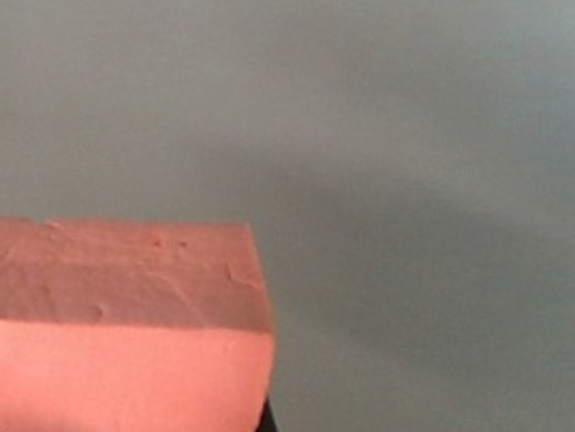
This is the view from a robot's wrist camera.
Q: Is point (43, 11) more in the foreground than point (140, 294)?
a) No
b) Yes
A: a) No
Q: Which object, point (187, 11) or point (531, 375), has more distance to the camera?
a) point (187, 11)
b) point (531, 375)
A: b) point (531, 375)
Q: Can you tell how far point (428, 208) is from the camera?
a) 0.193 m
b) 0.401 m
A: b) 0.401 m
